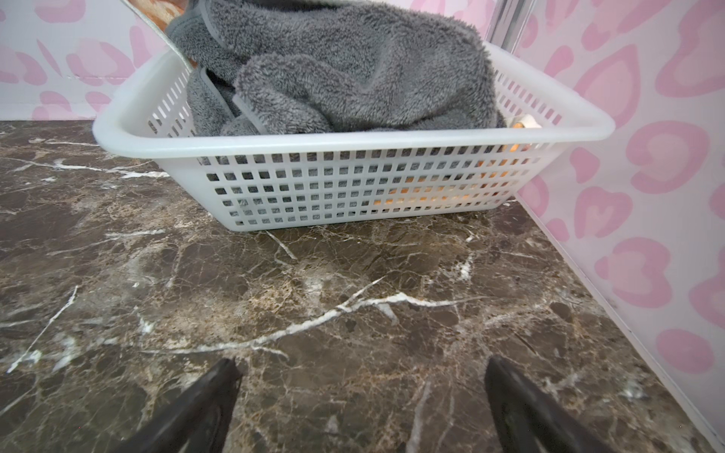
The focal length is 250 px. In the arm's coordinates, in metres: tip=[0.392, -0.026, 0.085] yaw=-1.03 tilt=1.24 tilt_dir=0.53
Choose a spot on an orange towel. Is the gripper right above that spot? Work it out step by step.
Orange towel: pixel (431, 192)
Spot straight below the gripper: (351, 415)
Error right in the image: about 0.065 m
Error up in the image: about 0.144 m
Image right, in the arm's axes = (cos(yaw), sin(yaw)) = (cos(-1.03), sin(-1.03)) = (0.515, -0.857)
Image up, in the arm's axes = (-sin(yaw), cos(yaw)) = (0.857, 0.515)
Move = error right * image right + error up * image up = 0.065 * (0.515, -0.857) + 0.144 * (0.857, 0.515) = (0.157, 0.018) m
Goal = tip + move = (0.392, -0.026) + (0.157, 0.018) = (0.549, -0.008) m
Distance to move = sqrt(0.157^2 + 0.018^2) = 0.158 m
Lined up (within 0.02 m)? 0.158 >= 0.02, so no
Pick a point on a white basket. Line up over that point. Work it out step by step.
White basket: pixel (352, 139)
Spot straight below the gripper: (351, 415)
Error right in the image: about -0.005 m
Error up in the image: about 0.107 m
Image right, in the arm's axes = (cos(yaw), sin(yaw)) = (cos(-1.03), sin(-1.03)) = (0.515, -0.857)
Image up, in the arm's axes = (-sin(yaw), cos(yaw)) = (0.857, 0.515)
Move = error right * image right + error up * image up = -0.005 * (0.515, -0.857) + 0.107 * (0.857, 0.515) = (0.089, 0.059) m
Goal = tip + move = (0.392, -0.026) + (0.089, 0.059) = (0.481, 0.033) m
Distance to move = sqrt(0.089^2 + 0.059^2) = 0.107 m
Already lined up (within 0.02 m)? 0.107 >= 0.02, so no
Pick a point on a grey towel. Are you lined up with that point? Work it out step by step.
Grey towel: pixel (352, 71)
Spot straight below the gripper: (351, 415)
Error right in the image: about -0.006 m
Error up in the image: about 0.157 m
Image right, in the arm's axes = (cos(yaw), sin(yaw)) = (cos(-1.03), sin(-1.03)) = (0.515, -0.857)
Image up, in the arm's axes = (-sin(yaw), cos(yaw)) = (0.857, 0.515)
Move = error right * image right + error up * image up = -0.006 * (0.515, -0.857) + 0.157 * (0.857, 0.515) = (0.131, 0.086) m
Goal = tip + move = (0.392, -0.026) + (0.131, 0.086) = (0.523, 0.060) m
Distance to move = sqrt(0.131^2 + 0.086^2) = 0.157 m
Lined up (within 0.02 m)? 0.157 >= 0.02, so no
